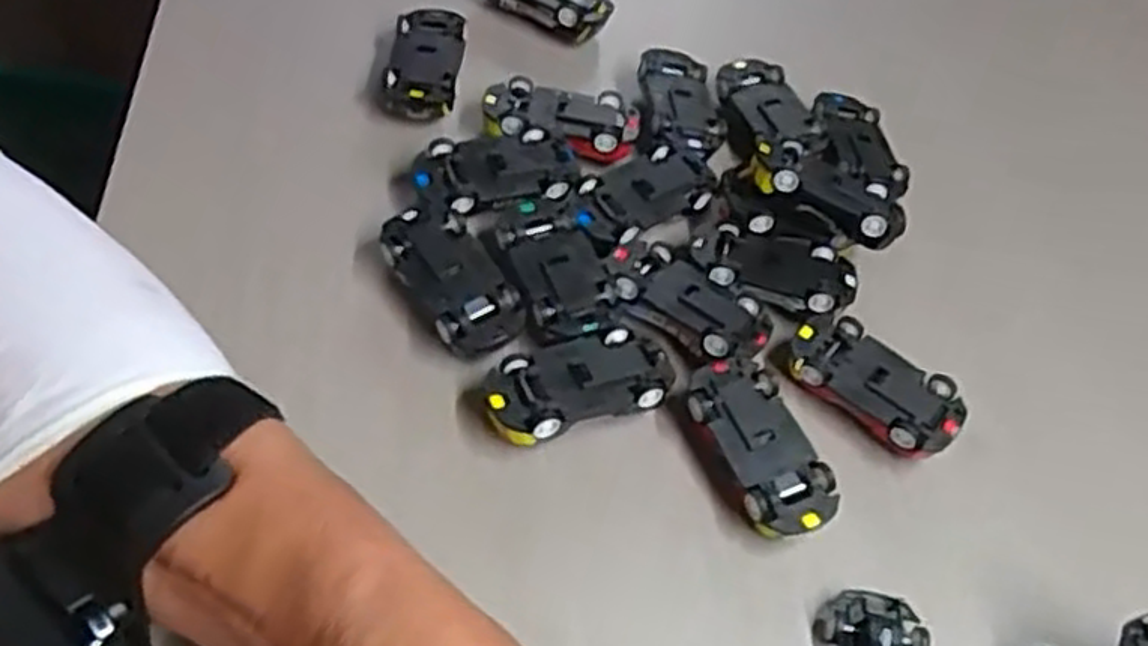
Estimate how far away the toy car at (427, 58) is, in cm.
44.0
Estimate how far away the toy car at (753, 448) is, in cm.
34.6
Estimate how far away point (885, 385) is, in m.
0.363
